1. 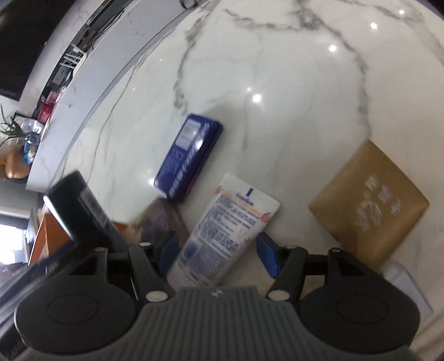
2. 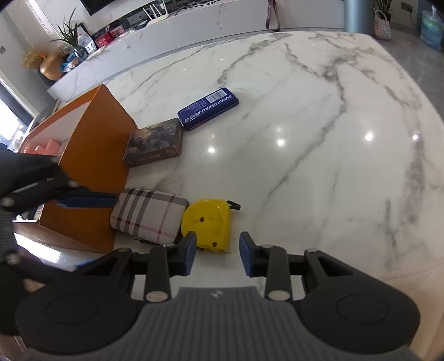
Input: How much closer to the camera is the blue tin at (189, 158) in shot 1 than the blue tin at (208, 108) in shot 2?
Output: 9.2 centimetres
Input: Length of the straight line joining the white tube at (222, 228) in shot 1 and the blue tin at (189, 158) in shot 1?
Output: about 7.9 centimetres
